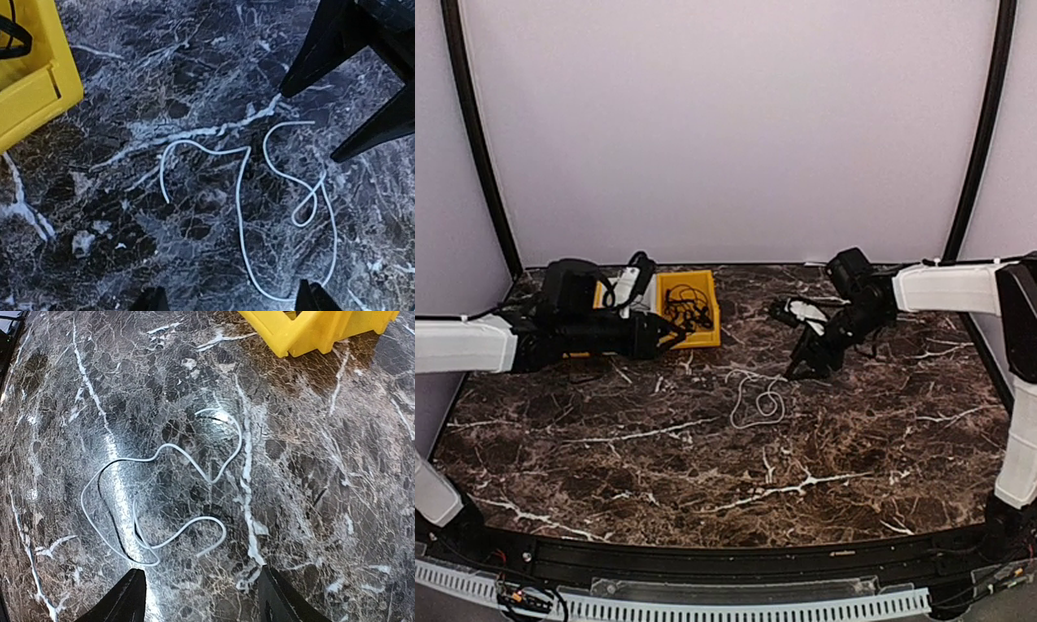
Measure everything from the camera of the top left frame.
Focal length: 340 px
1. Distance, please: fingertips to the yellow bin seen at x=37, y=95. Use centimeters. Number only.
14.1
